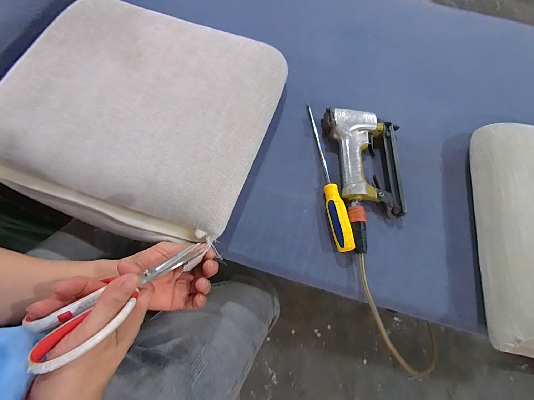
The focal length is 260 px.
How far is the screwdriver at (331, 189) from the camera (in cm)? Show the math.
Opposite edges: (307, 104), (347, 252)
Real span across the view ≈ 26.6 cm
Span in the image = √((347 - 307)² + (252 - 104)²) = 153 px
Distance from the camera = focal length · real span / span in the image = 260 · 26.6 / 153 = 45.2 cm
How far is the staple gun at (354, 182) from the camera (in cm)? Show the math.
Opposite edges: (327, 109), (366, 252)
Real span across the view ≈ 25.6 cm
Span in the image = √((366 - 327)² + (252 - 109)²) = 148 px
Distance from the camera = focal length · real span / span in the image = 260 · 25.6 / 148 = 45.0 cm
